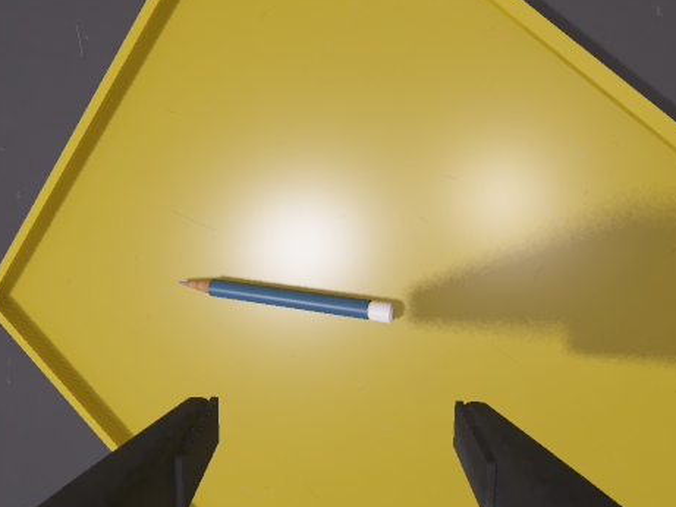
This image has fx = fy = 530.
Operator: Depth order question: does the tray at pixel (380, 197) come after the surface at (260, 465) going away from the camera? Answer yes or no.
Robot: no
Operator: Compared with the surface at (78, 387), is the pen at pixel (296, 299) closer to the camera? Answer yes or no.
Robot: yes
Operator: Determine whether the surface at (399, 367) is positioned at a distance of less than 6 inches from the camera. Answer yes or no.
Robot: no
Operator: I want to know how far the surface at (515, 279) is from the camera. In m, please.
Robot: 0.176 meters
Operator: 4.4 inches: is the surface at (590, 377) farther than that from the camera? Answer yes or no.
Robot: yes
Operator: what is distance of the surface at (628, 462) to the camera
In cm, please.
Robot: 17.3 centimeters
